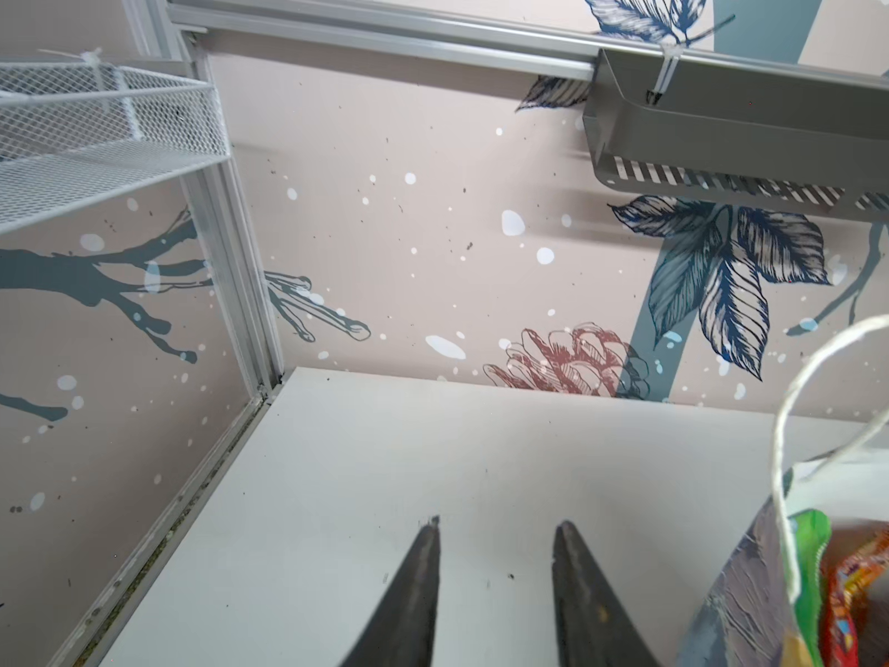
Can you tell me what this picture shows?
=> A gripper's two dark fingers reach over a mostly empty white surface, with a bag holding colorful packets at the right, a white mesh basket and a grey slotted tray above, and pinkish walls printed with leaves, branches and a red flower.
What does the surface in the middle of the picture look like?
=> It's a plain white, flat tabletop with a few small dark specks on it.
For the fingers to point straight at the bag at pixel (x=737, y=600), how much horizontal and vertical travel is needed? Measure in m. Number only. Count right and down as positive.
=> +0.108, +0.090
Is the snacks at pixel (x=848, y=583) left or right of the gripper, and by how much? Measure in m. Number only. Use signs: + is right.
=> +0.185
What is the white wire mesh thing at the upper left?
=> It's a white mesh basket or shelf mounted near the wall.
